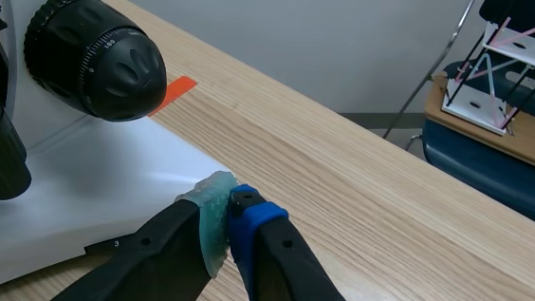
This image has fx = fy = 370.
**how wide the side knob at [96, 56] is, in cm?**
About 7.1 centimetres across.

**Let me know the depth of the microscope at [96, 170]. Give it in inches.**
9.2 inches from the camera.

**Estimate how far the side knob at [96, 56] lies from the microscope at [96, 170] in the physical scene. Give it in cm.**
Somewhere around 8.5 centimetres.

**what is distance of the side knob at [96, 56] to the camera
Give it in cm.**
The camera is 17.0 centimetres from the side knob at [96, 56].

